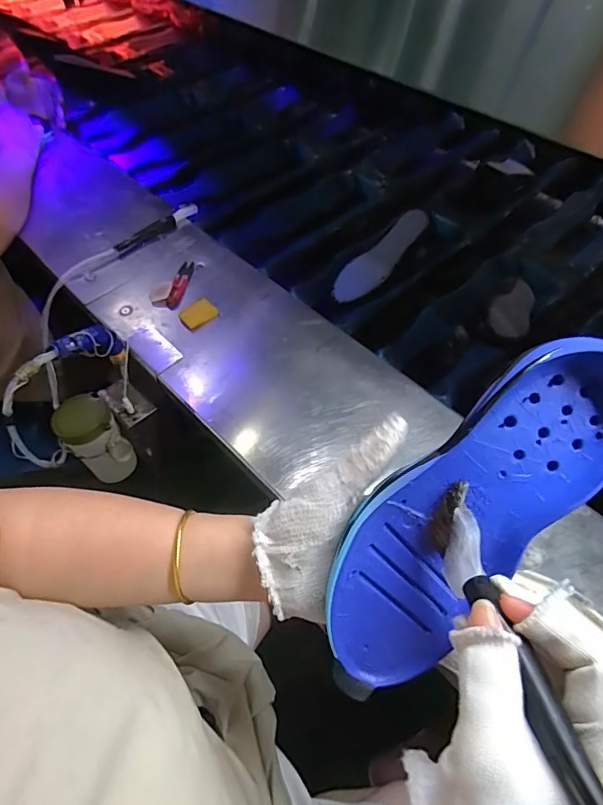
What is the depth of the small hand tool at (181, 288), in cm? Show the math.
Edge pixels: (190, 261), (169, 309)
Physical size across the line of sight ≈ 8.2 cm
Apparent size = √((190 − 169)² + (309 − 261)²) = 52 px
Focal length ≈ 470 px
Distance from the camera = focal length × physical size / apparent size = 470 × 8.2 / 52 = 74.1 cm
